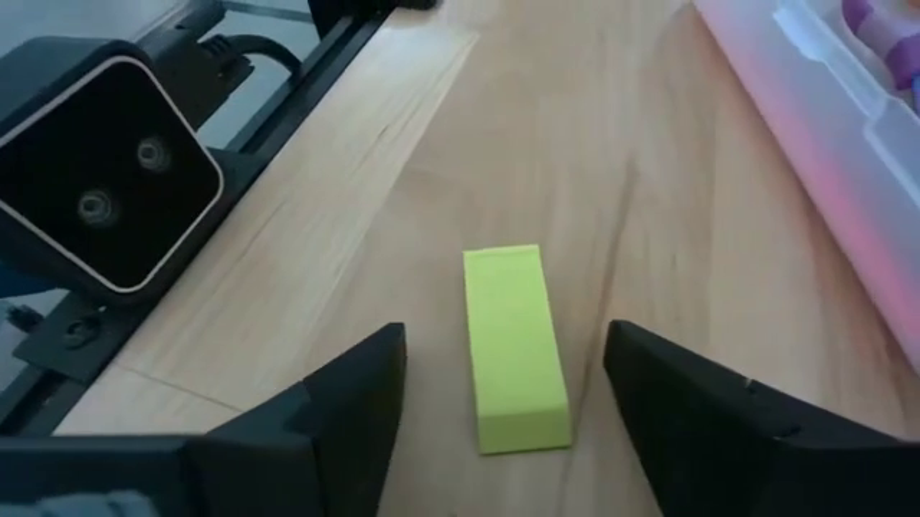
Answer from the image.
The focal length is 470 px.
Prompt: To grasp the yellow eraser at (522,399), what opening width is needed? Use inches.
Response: about 0.7in

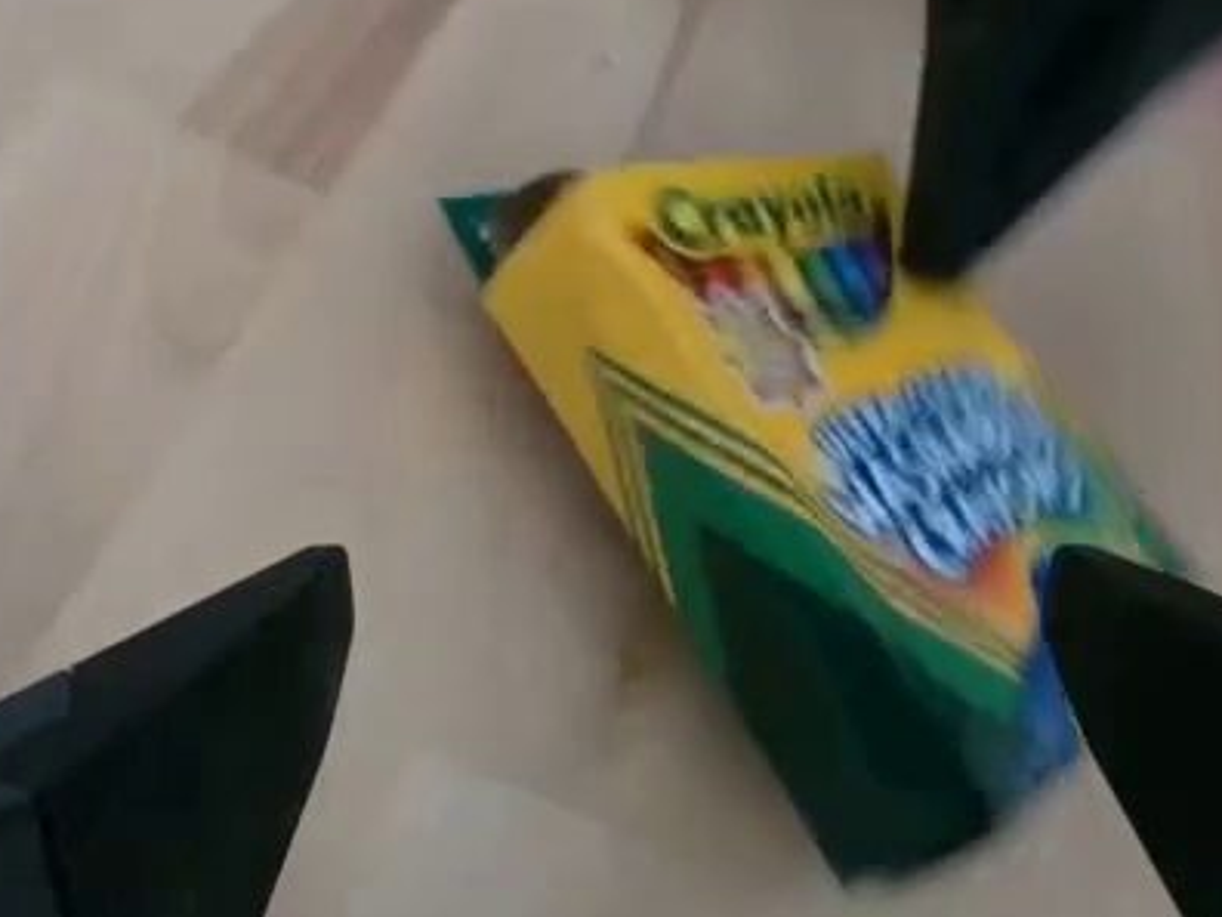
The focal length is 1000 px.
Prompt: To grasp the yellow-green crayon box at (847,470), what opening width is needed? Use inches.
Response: about 3.9in

